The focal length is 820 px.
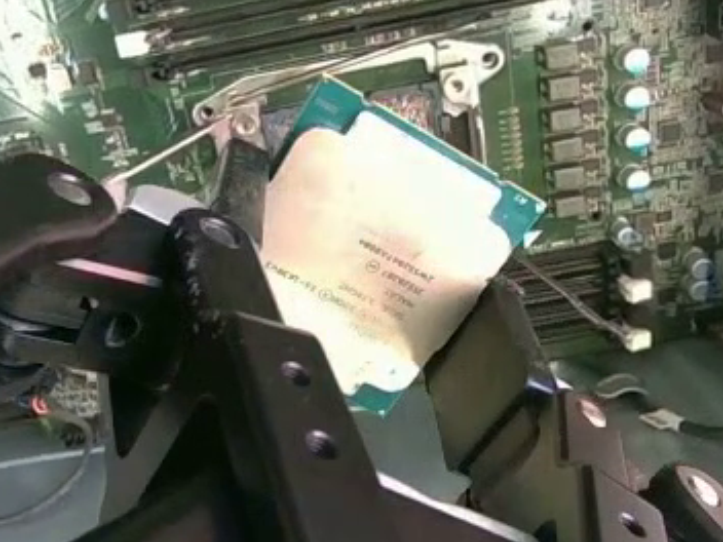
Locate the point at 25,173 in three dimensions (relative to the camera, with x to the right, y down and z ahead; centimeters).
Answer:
(-4.2, -1.2, 10.0)

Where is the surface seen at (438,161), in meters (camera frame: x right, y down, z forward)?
(0.013, -0.018, 0.138)

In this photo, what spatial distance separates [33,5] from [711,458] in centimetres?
26.1

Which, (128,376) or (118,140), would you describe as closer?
(128,376)

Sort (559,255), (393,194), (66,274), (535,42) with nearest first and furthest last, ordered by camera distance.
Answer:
(66,274) → (393,194) → (535,42) → (559,255)

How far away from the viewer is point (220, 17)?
10.11 inches

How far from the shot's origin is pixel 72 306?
0.102m

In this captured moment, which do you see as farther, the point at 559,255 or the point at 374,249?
the point at 559,255

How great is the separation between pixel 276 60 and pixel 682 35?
0.133 meters

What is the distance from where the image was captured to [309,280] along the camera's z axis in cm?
14.3

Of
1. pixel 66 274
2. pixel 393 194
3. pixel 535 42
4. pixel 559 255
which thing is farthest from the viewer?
pixel 559 255

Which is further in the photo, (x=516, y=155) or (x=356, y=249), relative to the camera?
(x=516, y=155)

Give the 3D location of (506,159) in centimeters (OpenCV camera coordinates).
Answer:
(5.0, -3.9, 28.7)

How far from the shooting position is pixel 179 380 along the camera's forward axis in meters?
0.095

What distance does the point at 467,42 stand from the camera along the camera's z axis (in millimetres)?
268

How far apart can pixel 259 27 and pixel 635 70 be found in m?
0.121

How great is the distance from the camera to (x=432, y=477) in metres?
0.276

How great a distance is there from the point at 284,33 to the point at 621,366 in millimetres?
177

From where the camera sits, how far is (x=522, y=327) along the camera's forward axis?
139mm

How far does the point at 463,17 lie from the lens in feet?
0.869

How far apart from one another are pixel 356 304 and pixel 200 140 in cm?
14.9

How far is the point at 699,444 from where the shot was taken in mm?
275

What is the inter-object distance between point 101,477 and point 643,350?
216mm
